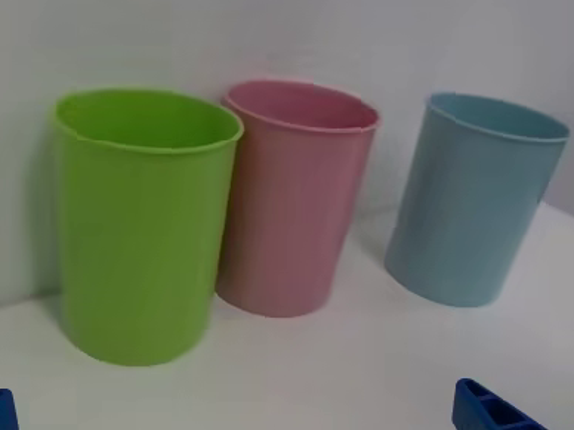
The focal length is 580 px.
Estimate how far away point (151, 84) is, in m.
0.591
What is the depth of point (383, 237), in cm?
84.4
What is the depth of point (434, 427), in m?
0.526
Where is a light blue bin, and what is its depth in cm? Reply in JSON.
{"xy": [472, 183], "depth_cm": 63.8}
